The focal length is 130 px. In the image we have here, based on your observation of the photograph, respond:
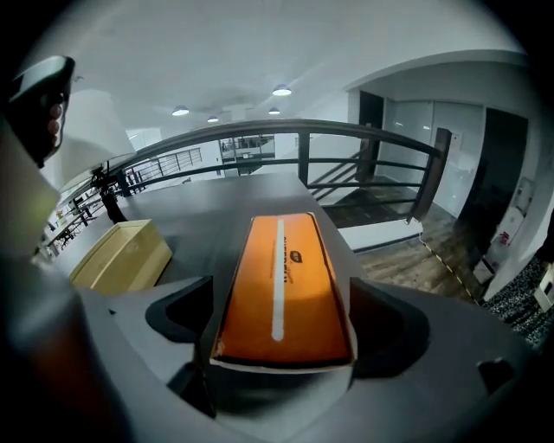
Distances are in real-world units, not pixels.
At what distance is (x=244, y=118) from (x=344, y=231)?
6.163 m

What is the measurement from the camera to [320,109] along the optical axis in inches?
137.65

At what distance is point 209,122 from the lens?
4553 mm

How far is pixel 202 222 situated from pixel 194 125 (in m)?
6.710

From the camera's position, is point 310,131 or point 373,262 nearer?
point 310,131

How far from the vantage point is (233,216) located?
0.317 m

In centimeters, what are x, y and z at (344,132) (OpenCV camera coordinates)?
(41.0, -53.0, 68.3)

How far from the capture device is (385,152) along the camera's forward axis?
299.7 centimetres

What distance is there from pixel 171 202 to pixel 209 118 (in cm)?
621.7

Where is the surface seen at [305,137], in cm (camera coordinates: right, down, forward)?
(16.0, -46.5, 67.8)

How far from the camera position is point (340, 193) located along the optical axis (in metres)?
2.576

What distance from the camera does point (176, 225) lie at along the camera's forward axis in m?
0.302

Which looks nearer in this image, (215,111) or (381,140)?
(381,140)

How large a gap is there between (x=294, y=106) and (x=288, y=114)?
1.649 ft

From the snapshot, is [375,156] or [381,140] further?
[375,156]

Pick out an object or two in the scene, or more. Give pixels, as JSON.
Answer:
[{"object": "packet", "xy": [280, 260]}]

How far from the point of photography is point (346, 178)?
95.76 inches

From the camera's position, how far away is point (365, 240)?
118.3cm
